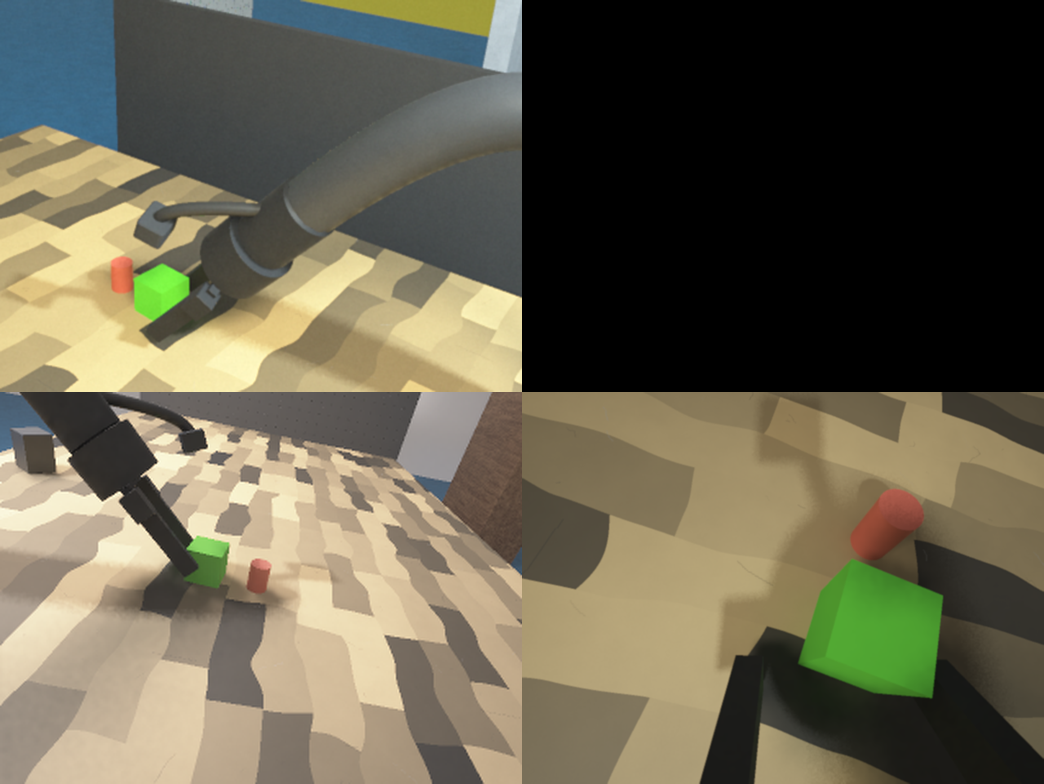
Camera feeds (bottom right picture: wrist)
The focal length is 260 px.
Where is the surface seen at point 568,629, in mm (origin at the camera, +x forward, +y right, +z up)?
(125, -103, -20)

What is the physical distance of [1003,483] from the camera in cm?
21.9

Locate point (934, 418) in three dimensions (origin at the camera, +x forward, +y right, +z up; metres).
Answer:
(0.232, 0.135, 0.151)

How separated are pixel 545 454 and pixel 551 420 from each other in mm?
27

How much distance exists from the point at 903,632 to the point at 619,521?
158 mm

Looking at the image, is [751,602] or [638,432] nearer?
[751,602]

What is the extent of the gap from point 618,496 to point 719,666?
116mm

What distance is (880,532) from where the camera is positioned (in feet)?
0.471

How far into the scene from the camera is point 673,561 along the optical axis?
0.476 ft

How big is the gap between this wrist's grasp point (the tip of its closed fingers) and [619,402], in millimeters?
222

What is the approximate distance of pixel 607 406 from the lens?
172mm

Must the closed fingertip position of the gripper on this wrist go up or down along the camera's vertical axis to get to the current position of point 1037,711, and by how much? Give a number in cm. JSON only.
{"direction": "down", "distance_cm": 3.2}

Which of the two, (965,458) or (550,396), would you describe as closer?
(550,396)

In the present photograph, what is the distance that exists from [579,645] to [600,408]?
154 mm

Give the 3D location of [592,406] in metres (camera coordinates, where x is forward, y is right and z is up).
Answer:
(0.170, -0.126, 0.119)

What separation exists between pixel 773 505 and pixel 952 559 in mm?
130

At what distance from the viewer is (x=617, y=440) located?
16.5 cm

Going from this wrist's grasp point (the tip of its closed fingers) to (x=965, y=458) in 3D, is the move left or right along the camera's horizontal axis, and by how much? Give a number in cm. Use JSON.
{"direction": "right", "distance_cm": 12.9}

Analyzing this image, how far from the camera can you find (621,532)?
5.72 inches

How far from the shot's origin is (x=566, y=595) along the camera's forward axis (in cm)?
12.9

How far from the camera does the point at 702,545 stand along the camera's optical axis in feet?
0.497

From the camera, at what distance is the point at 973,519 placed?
198 mm

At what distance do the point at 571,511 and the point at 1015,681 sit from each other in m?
0.278

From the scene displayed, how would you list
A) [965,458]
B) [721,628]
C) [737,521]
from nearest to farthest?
[721,628] → [737,521] → [965,458]

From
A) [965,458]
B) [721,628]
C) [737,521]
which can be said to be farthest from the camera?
[965,458]

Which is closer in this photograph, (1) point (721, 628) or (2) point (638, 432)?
(1) point (721, 628)

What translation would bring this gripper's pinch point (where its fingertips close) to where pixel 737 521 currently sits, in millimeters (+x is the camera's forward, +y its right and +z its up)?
(37, -55, 82)
